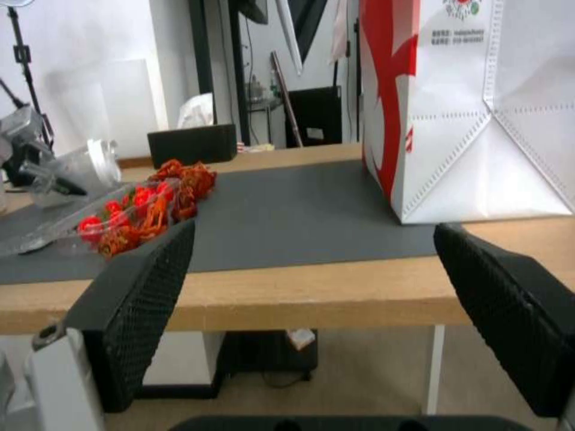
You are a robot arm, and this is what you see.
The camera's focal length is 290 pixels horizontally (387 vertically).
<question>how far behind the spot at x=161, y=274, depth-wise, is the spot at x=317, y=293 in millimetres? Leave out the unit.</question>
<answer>159</answer>
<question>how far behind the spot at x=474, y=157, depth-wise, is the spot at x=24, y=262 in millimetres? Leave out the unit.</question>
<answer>54</answer>
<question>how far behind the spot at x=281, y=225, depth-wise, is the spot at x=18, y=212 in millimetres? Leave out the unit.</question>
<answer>196</answer>
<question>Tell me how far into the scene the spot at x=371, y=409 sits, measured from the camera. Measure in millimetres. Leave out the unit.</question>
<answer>1090</answer>
